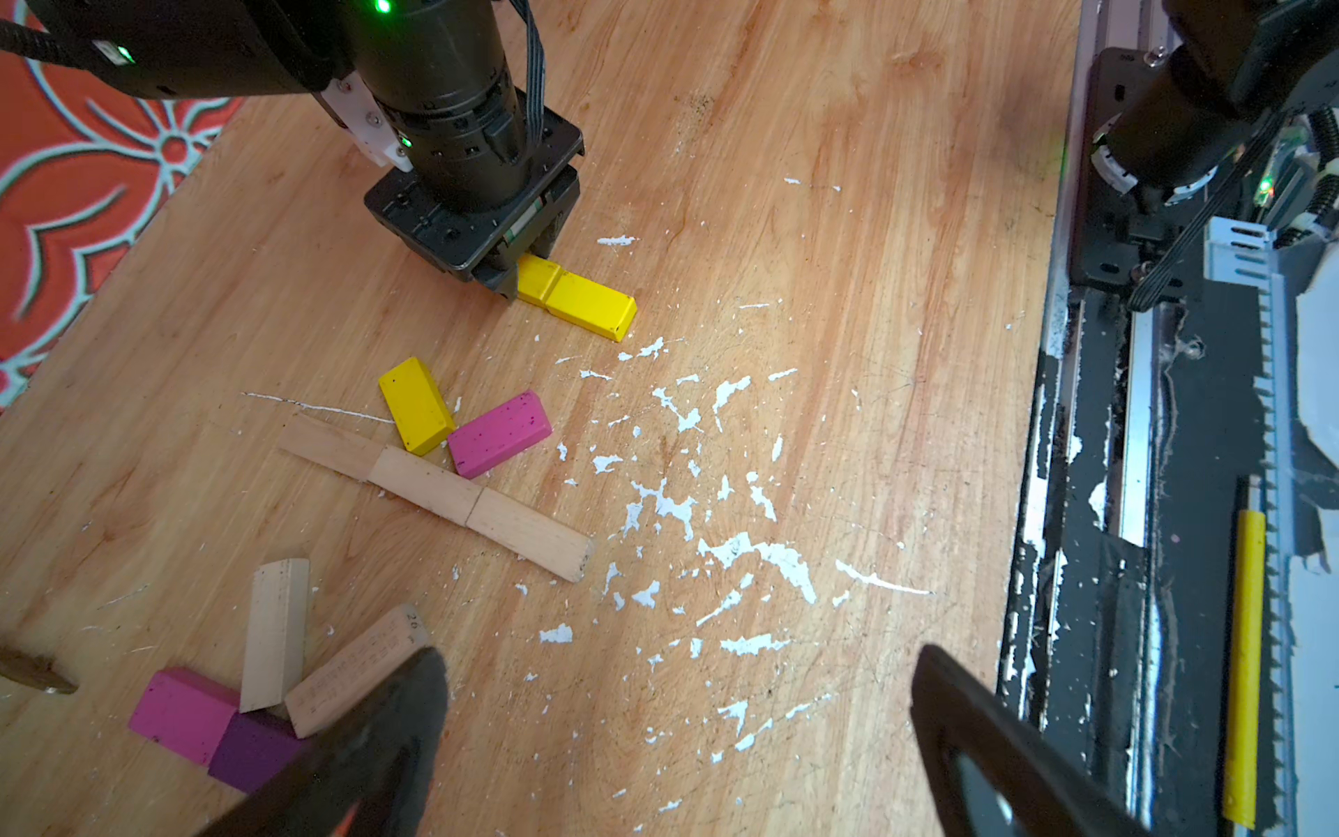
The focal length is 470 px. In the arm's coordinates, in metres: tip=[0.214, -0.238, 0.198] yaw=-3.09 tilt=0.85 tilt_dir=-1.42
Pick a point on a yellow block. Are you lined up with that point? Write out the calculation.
Yellow block: pixel (425, 423)
Going straight down, the gripper lands at: (715, 626)
Gap right in the picture ≈ -0.185 m
Gap up in the picture ≈ 0.116 m
Picture right, in the arm's axes = (cos(yaw), sin(yaw)) = (cos(-3.09), sin(-3.09)) = (-0.999, -0.052)
Picture up, in the arm's axes = (-sin(yaw), cos(yaw)) = (0.052, -0.999)
Move = gap right × picture right + gap up × picture up = -0.185 × (-0.999, -0.052) + 0.116 × (0.052, -0.999) = (0.191, -0.106) m
New position = tip + move = (0.214, -0.238) + (0.191, -0.106) = (0.405, -0.344) m
Distance to move = √(0.191² + (-0.106)²) = 0.218 m
Lined up (within 0.02 m)? 0.218 ≥ 0.02, so no
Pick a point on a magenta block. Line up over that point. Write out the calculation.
Magenta block: pixel (509, 428)
Going straight down, the gripper lands at: (715, 626)
Gap right in the picture ≈ -0.127 m
Gap up in the picture ≈ 0.110 m
Picture right, in the arm's axes = (cos(yaw), sin(yaw)) = (cos(-3.09), sin(-3.09)) = (-0.999, -0.052)
Picture up, in the arm's axes = (-sin(yaw), cos(yaw)) = (0.052, -0.999)
Move = gap right × picture right + gap up × picture up = -0.127 × (-0.999, -0.052) + 0.110 × (0.052, -0.999) = (0.133, -0.103) m
New position = tip + move = (0.214, -0.238) + (0.133, -0.103) = (0.347, -0.341) m
Distance to move = √(0.133² + (-0.103)²) = 0.168 m
Lined up before moving (within 0.02 m)? 0.168 ≥ 0.02, so no
